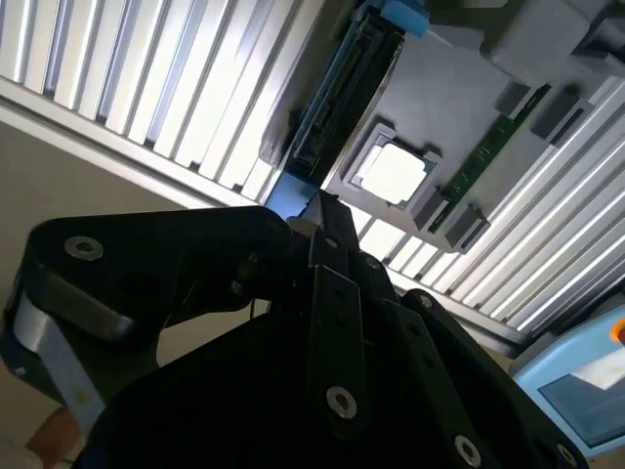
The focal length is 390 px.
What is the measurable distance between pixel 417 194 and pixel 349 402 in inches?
10.92

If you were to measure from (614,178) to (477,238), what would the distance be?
0.127 meters

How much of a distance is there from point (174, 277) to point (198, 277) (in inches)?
0.65

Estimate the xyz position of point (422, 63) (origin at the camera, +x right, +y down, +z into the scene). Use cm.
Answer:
(8.1, -12.2, 27.8)

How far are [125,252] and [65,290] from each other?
0.047ft

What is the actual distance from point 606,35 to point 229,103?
0.268m

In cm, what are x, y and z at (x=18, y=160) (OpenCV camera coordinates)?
(-25.7, -6.3, 33.6)

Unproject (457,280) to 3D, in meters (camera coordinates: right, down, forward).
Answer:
(0.148, 0.049, 0.390)

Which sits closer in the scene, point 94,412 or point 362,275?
point 94,412

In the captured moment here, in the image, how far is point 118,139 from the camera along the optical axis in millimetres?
321

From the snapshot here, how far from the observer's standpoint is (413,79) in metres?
0.285

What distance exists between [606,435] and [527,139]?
1.317ft

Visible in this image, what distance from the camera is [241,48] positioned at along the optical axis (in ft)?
0.925

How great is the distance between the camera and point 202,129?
316 millimetres

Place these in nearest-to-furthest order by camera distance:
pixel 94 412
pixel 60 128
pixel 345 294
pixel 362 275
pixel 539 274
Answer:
pixel 94 412, pixel 345 294, pixel 362 275, pixel 60 128, pixel 539 274

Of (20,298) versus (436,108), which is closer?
(20,298)

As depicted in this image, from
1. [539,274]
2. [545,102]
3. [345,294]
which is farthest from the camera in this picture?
[539,274]

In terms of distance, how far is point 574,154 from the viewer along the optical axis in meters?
0.315

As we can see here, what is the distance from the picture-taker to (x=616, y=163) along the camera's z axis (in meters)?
0.317

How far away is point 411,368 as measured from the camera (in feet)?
0.264

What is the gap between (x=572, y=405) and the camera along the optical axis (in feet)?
1.415

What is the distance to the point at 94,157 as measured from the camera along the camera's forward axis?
33.0cm

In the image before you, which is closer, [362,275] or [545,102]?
[362,275]
